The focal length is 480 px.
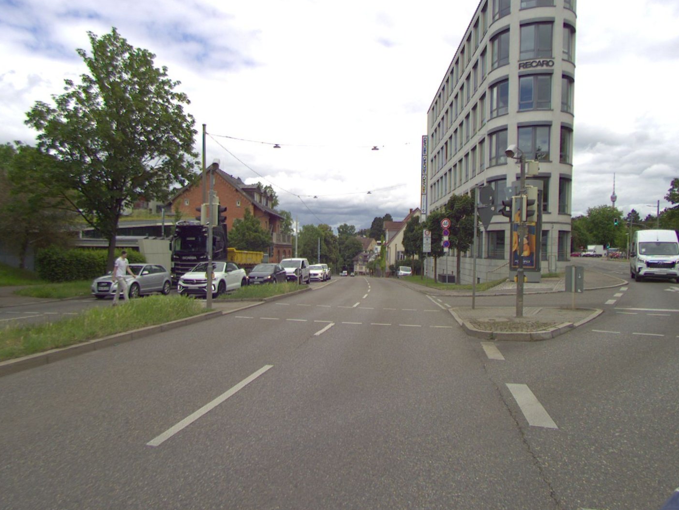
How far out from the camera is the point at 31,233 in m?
26.2

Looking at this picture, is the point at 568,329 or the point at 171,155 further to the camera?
the point at 171,155

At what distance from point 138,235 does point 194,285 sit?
20.7m

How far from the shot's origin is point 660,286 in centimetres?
2100

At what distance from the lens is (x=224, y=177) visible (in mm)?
57630

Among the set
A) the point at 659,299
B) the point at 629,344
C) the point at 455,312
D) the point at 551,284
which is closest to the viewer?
the point at 629,344

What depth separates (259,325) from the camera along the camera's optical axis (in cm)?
1040

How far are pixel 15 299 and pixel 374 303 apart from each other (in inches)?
517

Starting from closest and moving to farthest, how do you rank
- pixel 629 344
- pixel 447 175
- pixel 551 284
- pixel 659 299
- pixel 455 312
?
pixel 629 344 < pixel 455 312 < pixel 659 299 < pixel 551 284 < pixel 447 175

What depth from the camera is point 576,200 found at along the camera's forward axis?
116ft

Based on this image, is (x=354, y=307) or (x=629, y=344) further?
(x=354, y=307)

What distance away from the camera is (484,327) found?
9.65 meters

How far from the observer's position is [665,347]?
818 centimetres

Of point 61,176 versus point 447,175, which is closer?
point 61,176

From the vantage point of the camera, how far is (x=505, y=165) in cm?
3467

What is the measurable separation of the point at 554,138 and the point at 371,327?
28405mm

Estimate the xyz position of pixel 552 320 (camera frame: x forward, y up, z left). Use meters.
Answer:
(10.51, -1.33, -4.50)

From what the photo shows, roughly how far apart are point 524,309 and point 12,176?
22164 millimetres

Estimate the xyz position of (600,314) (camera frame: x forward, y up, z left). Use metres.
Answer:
(12.52, -1.43, -6.54)

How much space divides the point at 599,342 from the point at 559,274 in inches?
802

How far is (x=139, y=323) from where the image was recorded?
30.1 ft

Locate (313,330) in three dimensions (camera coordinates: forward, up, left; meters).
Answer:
(9.76, -1.49, 0.55)

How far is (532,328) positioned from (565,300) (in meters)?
8.57
